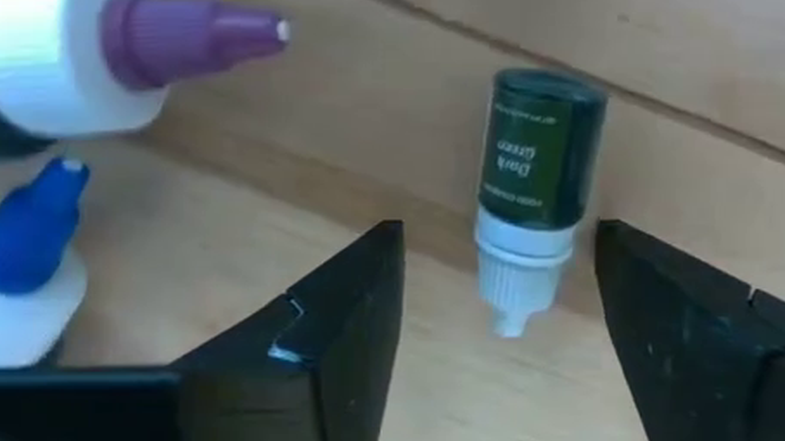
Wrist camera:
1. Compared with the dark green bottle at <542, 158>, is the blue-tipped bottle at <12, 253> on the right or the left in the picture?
left
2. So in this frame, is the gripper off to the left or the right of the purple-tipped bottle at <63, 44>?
right
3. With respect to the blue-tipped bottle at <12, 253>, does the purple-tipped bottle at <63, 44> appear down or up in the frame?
up
